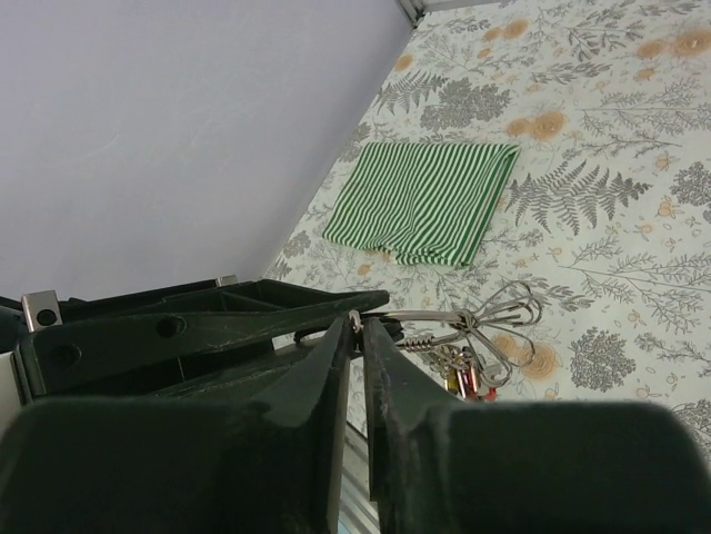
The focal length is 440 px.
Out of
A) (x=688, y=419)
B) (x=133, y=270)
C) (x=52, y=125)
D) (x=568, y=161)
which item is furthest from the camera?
(x=133, y=270)

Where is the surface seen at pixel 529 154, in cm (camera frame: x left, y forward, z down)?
(-22.3, 56.7, -15.4)

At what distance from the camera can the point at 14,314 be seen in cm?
20.5

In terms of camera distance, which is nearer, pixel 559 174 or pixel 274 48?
pixel 559 174

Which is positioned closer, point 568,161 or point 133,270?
point 568,161

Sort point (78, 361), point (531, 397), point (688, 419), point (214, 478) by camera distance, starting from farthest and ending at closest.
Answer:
point (531, 397)
point (688, 419)
point (78, 361)
point (214, 478)

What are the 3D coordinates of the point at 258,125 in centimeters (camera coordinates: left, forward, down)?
(18.1, 77.6, -26.2)

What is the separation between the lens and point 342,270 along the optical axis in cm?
68.4

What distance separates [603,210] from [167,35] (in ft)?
2.130

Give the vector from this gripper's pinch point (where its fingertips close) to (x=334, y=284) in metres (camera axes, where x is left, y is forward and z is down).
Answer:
(0.038, 0.534, 0.001)

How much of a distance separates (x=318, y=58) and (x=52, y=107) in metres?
0.443

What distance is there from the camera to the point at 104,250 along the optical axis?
0.685 metres

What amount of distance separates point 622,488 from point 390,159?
0.705 metres

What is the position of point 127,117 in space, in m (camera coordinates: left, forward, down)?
(0.348, 0.646, -0.232)

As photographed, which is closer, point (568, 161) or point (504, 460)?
point (504, 460)

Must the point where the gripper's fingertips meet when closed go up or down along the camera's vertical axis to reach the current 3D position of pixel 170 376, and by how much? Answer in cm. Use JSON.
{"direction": "down", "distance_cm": 2.0}

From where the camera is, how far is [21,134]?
0.576m

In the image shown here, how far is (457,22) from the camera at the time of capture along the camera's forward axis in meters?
0.776

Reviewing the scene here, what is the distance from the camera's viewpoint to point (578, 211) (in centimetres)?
49.4

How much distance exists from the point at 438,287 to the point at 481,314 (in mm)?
75

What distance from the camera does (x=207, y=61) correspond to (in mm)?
690

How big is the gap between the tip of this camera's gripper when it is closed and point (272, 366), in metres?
0.036

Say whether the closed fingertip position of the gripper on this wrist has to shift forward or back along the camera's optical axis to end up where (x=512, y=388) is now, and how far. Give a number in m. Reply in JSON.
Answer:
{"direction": "forward", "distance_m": 0.308}

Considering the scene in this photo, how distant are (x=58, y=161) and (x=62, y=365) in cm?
60.8

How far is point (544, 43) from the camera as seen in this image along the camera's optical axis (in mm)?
630

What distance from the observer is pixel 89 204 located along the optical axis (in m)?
0.650

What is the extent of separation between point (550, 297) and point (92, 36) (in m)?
0.683
